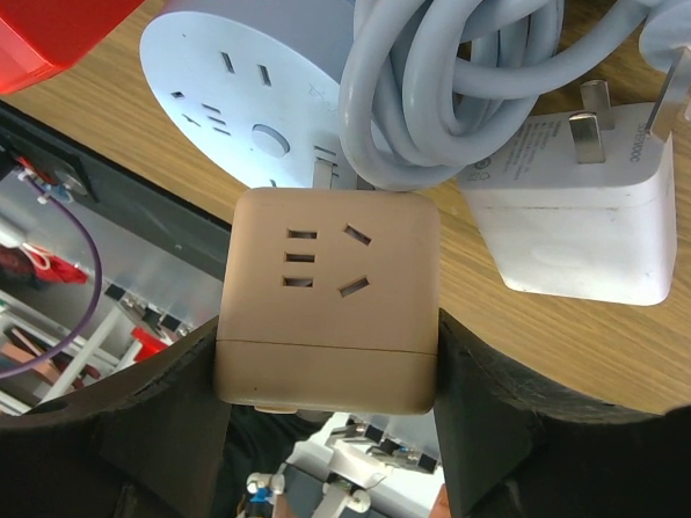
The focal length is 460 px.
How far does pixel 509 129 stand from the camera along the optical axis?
4.43 inches

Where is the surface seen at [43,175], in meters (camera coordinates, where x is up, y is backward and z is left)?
(0.078, -0.425, 0.281)

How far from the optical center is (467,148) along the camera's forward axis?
0.352 ft

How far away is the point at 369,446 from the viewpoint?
95.4 cm

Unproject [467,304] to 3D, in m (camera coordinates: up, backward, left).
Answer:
(-0.027, -0.275, -0.074)

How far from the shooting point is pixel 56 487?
58mm

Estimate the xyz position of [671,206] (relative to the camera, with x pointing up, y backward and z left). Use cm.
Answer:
(1.5, -13.0, -9.4)

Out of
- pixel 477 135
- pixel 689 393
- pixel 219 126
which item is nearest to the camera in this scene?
pixel 477 135

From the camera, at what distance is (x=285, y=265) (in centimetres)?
12.0

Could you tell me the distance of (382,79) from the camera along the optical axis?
0.10 m

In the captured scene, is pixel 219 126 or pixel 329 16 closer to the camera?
pixel 329 16

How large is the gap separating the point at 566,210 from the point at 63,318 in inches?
123.56

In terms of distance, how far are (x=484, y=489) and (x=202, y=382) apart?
0.07 m

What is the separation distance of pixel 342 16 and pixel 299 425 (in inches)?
44.51

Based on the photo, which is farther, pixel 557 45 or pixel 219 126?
pixel 219 126

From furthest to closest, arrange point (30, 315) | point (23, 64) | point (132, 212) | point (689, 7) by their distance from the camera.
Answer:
point (30, 315) > point (132, 212) > point (23, 64) > point (689, 7)

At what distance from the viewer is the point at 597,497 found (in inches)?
1.99

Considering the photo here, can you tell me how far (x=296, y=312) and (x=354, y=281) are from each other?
0.66 inches

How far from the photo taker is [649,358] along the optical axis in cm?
23.4

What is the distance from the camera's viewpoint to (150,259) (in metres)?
0.54

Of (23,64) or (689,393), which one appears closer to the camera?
(23,64)

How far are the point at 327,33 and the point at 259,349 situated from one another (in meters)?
0.08

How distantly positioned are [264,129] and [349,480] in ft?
3.85
